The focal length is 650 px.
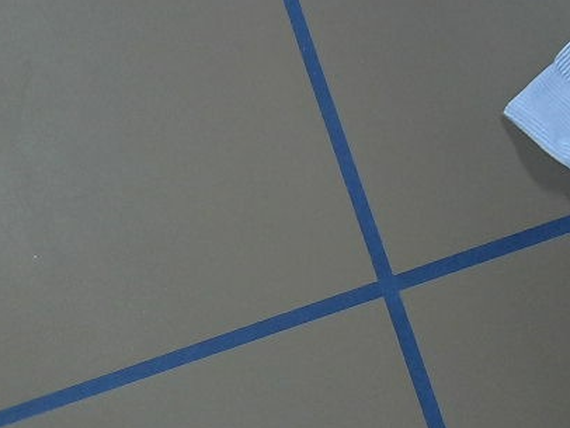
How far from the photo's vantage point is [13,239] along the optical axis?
0.457 meters

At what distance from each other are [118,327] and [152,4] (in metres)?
0.222

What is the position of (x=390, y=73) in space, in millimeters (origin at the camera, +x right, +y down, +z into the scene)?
(69, -91, 417)

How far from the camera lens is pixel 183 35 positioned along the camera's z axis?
451 millimetres

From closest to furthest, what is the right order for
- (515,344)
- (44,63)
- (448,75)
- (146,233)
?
(515,344) < (448,75) < (146,233) < (44,63)

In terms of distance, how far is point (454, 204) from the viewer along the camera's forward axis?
0.397 m

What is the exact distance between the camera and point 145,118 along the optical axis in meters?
0.449

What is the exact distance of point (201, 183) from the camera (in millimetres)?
434

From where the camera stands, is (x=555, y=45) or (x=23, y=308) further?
(x=23, y=308)

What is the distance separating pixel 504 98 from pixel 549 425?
7.73 inches

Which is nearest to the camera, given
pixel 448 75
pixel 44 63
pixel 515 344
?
pixel 515 344

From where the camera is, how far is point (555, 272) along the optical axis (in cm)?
38.0

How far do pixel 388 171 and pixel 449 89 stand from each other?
0.066 m

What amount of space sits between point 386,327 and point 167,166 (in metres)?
0.178

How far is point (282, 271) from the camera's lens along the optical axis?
0.414 metres

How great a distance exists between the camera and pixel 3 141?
469 millimetres

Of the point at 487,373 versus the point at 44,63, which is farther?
the point at 44,63

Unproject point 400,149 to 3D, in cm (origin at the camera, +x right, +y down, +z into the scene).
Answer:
(7.3, -4.1, 40.9)

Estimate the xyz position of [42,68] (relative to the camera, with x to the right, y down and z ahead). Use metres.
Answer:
(-0.171, -0.104, 0.471)

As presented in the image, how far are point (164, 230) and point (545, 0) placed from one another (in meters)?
0.286

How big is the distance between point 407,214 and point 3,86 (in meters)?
0.300

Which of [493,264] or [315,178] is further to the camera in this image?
[315,178]

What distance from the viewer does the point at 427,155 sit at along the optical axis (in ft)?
1.329
